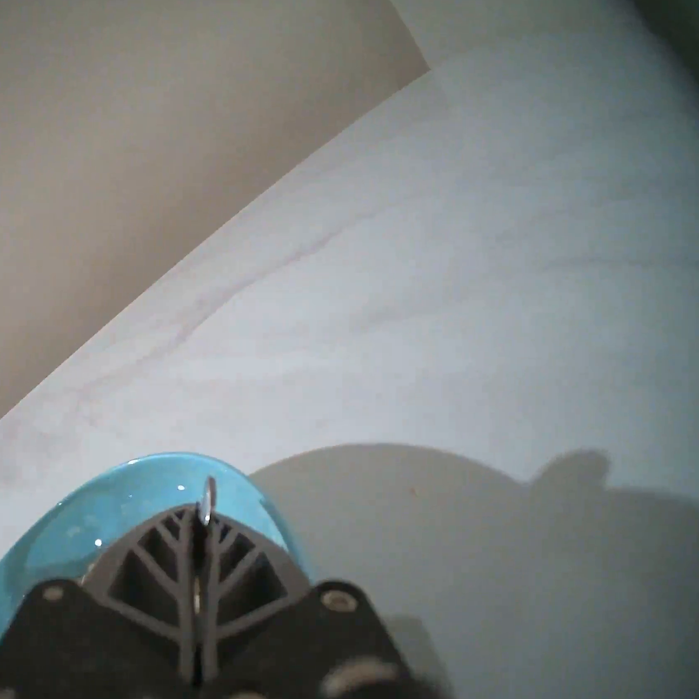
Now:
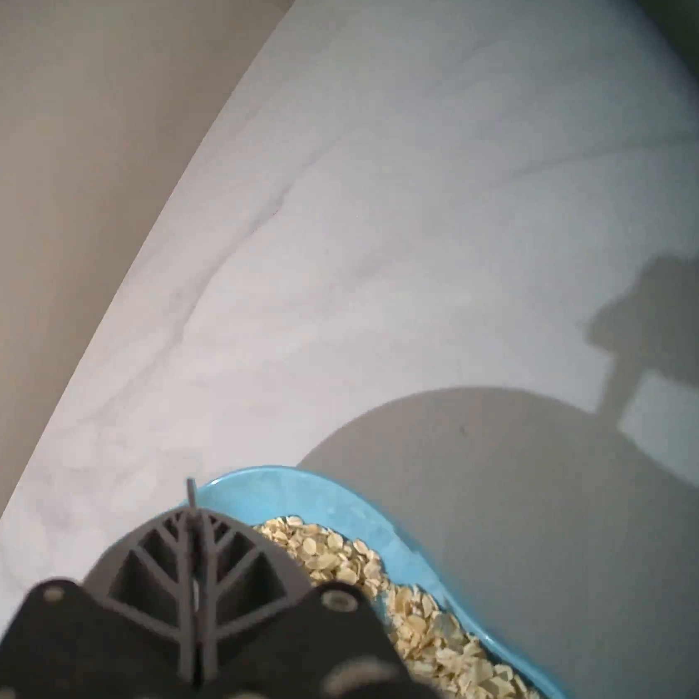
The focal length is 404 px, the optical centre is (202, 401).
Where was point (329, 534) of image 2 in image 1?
hidden
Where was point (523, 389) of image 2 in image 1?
[494, 460]
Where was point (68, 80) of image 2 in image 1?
[177, 81]
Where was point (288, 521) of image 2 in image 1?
hidden
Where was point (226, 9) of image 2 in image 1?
[344, 70]
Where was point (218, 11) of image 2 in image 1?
[336, 70]
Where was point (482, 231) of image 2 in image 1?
[502, 308]
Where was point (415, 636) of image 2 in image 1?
hidden
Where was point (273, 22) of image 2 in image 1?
[383, 97]
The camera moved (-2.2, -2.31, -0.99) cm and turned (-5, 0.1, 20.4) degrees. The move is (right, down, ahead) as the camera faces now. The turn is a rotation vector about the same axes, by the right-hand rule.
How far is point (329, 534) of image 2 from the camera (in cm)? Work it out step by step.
Match in image 1: hidden, so can't triangulate
Depth by eye ≈ 17.4 cm
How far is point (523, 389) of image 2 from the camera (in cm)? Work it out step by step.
Match in image 1: (494, 460)
Lens distortion: too large to triangulate
Depth by eye ≈ 14.3 cm
